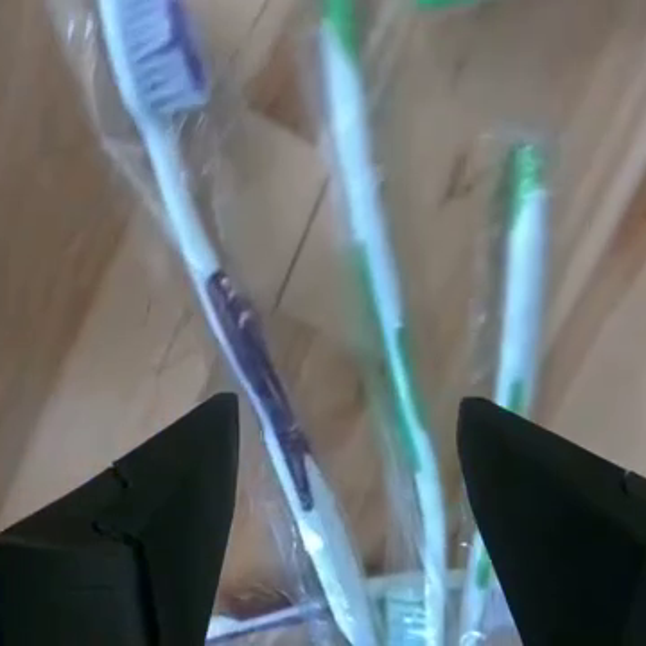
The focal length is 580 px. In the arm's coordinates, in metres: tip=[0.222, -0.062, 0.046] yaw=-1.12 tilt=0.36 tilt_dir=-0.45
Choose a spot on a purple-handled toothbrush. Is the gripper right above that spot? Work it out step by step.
Purple-handled toothbrush: at (219, 307)
Spot straight below the gripper: (286, 381)
Gap right in the picture ≈ -0.017 m
Gap up in the picture ≈ 0.020 m
Picture right, in the arm's axes = (cos(yaw), sin(yaw)) = (cos(-1.12), sin(-1.12)) = (0.436, -0.900)
Picture up, in the arm's axes = (-sin(yaw), cos(yaw)) = (0.900, 0.436)
Move = gap right * picture right + gap up * picture up = -0.017 * (0.436, -0.900) + 0.020 * (0.900, 0.436) = (0.011, 0.024) m
New position = tip + move = (0.222, -0.062) + (0.011, 0.024) = (0.233, -0.038) m
Distance to move = sqrt(0.011^2 + 0.024^2) = 0.026 m
Lined up (within 0.02 m)? 0.026 >= 0.02, so no
